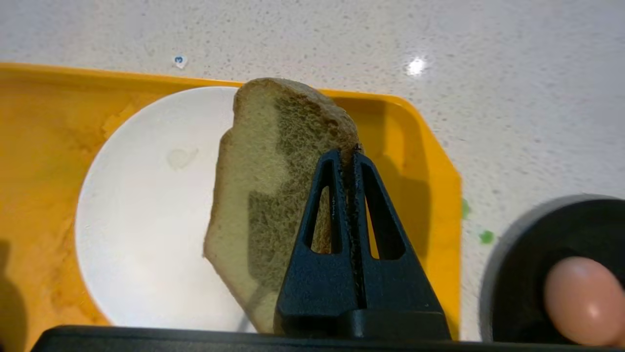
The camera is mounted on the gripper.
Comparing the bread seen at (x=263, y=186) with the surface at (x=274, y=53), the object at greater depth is the surface at (x=274, y=53).
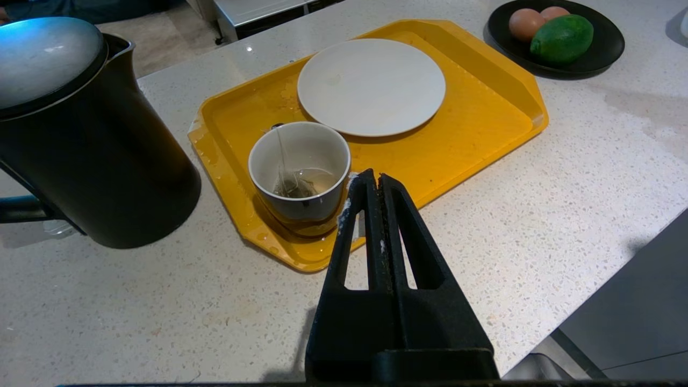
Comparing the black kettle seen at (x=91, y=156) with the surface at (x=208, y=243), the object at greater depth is the surface at (x=208, y=243).
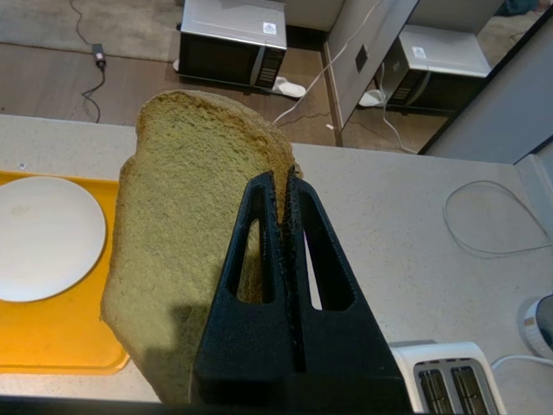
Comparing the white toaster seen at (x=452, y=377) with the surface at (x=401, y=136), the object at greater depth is the surface at (x=401, y=136).
